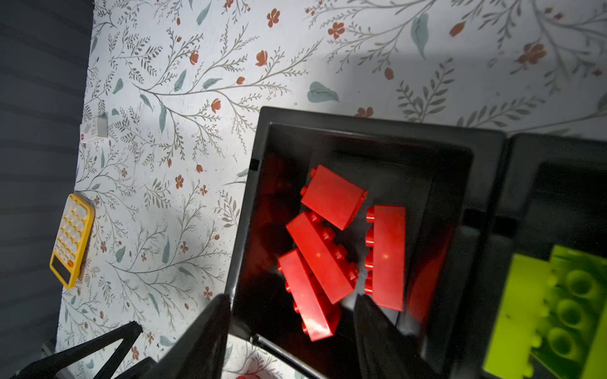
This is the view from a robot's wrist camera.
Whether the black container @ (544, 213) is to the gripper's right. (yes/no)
Yes.

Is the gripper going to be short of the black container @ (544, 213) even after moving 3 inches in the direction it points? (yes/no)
No.

